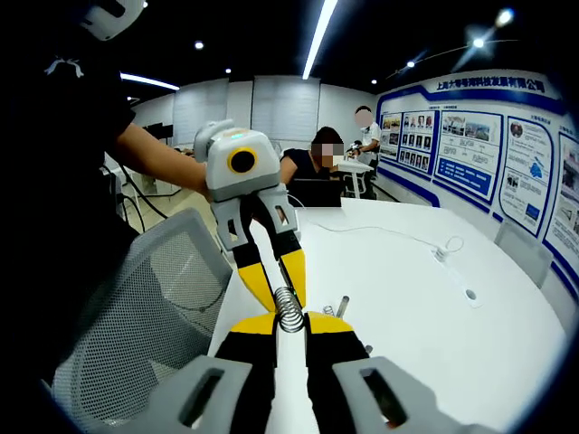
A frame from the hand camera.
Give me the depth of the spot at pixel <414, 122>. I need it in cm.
around 252.1 cm
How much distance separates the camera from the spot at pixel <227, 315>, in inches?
around 11.4 in
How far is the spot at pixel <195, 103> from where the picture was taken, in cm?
around 382.4 cm
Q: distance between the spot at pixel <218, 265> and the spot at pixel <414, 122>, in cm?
around 369.1 cm
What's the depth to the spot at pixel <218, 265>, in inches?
around 14.9 in
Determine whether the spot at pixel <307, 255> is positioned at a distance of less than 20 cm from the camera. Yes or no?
no
